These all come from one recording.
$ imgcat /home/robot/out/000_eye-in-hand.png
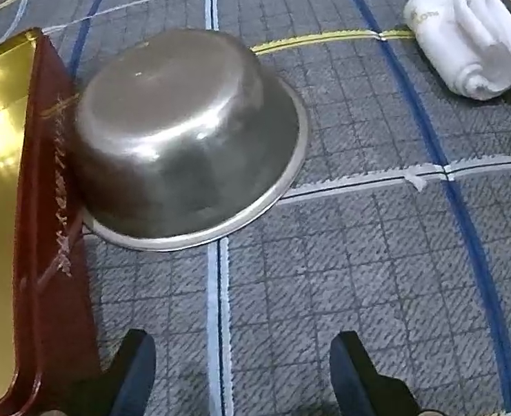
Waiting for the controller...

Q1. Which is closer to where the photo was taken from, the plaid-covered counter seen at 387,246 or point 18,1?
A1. plaid-covered counter seen at 387,246

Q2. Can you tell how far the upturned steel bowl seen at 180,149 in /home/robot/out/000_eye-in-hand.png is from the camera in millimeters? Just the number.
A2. 164

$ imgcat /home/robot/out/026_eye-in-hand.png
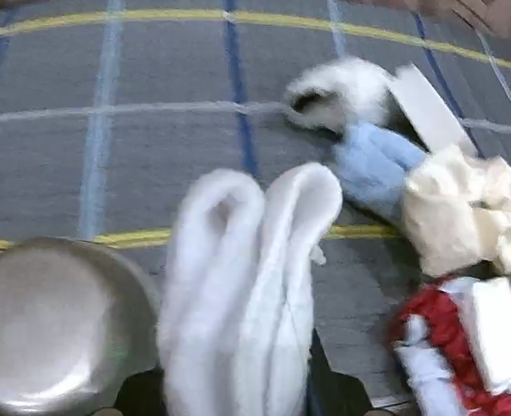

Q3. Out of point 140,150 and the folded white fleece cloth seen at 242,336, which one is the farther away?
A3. point 140,150

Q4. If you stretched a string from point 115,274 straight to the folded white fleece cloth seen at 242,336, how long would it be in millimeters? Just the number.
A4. 130

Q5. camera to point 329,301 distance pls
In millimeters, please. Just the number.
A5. 238

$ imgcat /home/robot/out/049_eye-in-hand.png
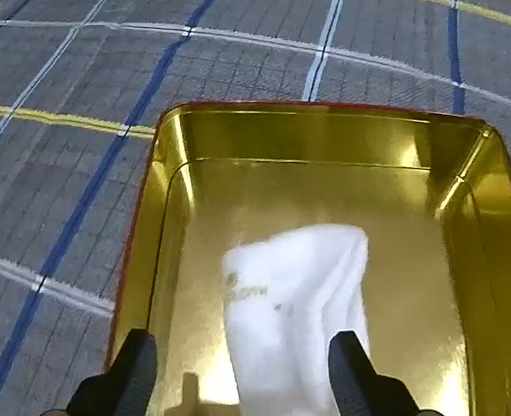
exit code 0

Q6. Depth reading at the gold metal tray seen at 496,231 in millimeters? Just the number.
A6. 189

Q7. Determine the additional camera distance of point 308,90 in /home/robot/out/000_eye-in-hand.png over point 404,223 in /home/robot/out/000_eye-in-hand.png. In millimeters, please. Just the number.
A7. 55

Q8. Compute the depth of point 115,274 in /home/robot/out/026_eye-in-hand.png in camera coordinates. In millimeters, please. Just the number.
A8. 203

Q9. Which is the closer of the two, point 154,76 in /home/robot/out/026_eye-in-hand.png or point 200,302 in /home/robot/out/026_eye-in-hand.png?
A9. point 200,302 in /home/robot/out/026_eye-in-hand.png

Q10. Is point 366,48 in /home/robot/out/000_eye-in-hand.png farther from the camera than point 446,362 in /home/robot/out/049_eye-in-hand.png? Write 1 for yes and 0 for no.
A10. 1

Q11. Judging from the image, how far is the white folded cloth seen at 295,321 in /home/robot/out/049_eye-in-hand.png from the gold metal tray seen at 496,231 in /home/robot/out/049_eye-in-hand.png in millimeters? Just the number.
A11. 117

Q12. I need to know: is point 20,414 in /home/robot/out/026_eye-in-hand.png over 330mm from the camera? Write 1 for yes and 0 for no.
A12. 0

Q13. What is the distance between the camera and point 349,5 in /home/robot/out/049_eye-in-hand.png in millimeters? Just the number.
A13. 324

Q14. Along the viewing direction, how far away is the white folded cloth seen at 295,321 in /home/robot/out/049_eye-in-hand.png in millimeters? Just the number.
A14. 157

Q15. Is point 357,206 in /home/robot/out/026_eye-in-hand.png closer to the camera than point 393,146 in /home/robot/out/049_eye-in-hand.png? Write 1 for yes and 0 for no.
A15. 0

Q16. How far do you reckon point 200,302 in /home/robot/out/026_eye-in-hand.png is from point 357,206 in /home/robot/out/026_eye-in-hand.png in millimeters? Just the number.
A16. 196

